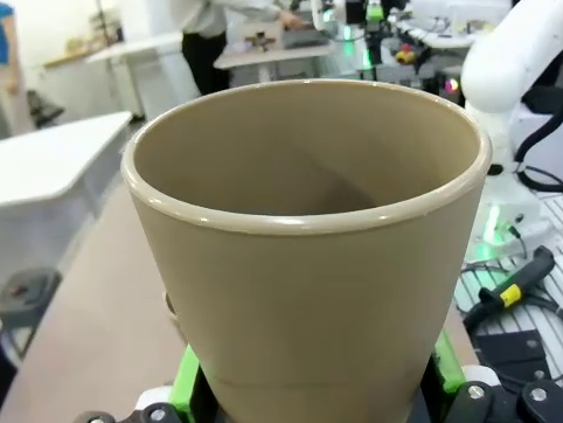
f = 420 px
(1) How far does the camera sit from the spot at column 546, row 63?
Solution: 571 mm
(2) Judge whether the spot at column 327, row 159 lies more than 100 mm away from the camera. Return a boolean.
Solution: true
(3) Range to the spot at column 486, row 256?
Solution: 753 mm
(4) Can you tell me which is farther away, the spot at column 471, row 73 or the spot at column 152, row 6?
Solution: the spot at column 152, row 6
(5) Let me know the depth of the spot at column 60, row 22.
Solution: 4107 mm
